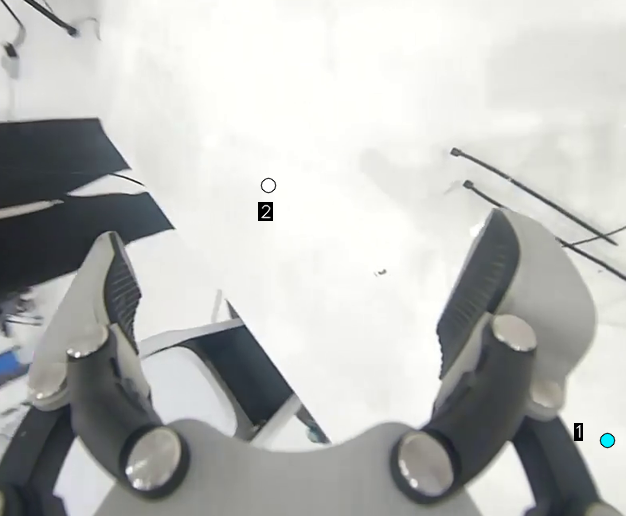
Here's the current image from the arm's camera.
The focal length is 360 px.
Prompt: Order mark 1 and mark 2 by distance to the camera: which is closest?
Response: mark 1

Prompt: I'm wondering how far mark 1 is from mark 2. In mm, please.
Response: 290

